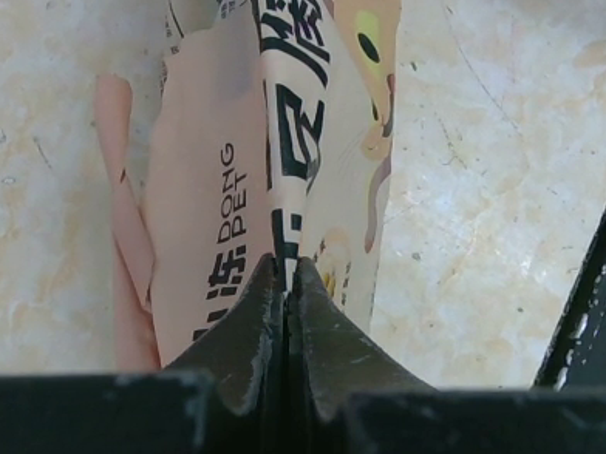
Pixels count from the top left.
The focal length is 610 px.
Tell me the distance from the camera to the beige printed paper bag near [294, 102].
1. 54.7cm
2. 26.9cm
3. 13.3cm
4. 110.9cm

3. 13.3cm

Tell me the distance from the camera to point [33, 28].
1. 31.9cm
2. 17.8cm

1. 31.9cm

Tell me the distance from the camera to point [515, 294].
1. 20.4cm
2. 33.2cm

2. 33.2cm

Tell me the distance from the camera to point [415, 325].
1. 91.7cm
2. 54.3cm
3. 32.1cm

3. 32.1cm

Tell me the distance from the camera to point [537, 133].
1. 17.0cm
2. 71.5cm
3. 34.9cm

3. 34.9cm

Tell me the distance from the camera to point [489, 306].
1. 17.8cm
2. 32.8cm

2. 32.8cm

